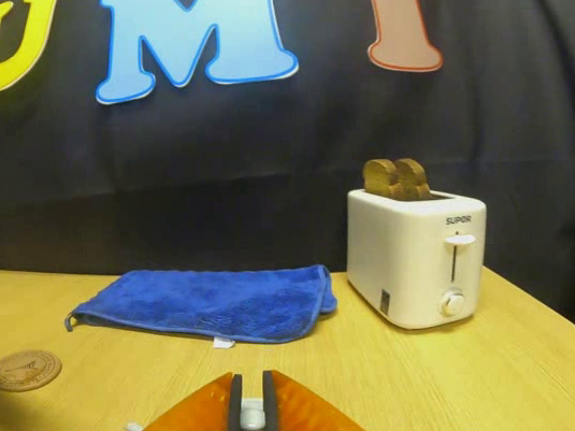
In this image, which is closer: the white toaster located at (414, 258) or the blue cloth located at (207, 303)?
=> the white toaster
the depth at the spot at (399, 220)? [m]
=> roughly 0.381 m
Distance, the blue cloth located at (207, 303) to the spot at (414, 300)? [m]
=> roughly 0.263 m
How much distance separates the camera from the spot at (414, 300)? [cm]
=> roughly 37.4 cm
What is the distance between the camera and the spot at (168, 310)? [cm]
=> roughly 41.7 cm
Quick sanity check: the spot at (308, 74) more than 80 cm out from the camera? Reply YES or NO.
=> NO
